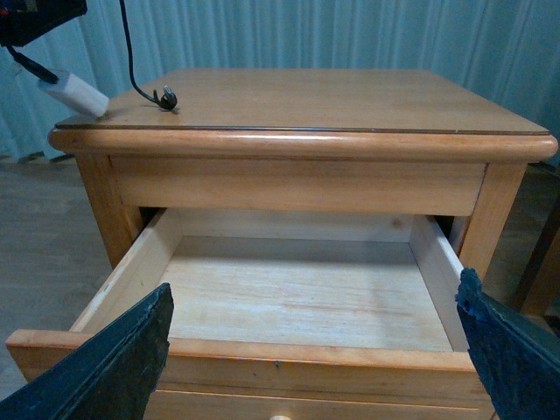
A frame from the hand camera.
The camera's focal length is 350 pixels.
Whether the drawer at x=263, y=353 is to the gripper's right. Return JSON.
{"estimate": false}
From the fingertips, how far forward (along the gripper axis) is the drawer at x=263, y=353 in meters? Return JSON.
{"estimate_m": 0.077}
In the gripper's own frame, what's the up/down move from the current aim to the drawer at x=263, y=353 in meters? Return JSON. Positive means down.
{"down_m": 0.125}
